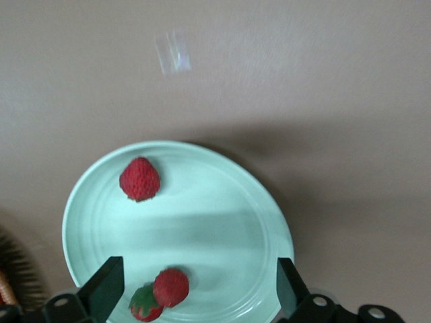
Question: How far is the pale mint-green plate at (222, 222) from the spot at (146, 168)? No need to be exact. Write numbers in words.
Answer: eight centimetres

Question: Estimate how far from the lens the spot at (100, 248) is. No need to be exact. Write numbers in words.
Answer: twenty-four centimetres

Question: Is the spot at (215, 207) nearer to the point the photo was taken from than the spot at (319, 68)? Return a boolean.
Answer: false

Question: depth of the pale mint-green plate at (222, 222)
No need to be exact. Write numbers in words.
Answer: twenty-two centimetres

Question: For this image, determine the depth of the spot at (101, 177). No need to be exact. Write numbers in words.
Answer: twenty-two centimetres

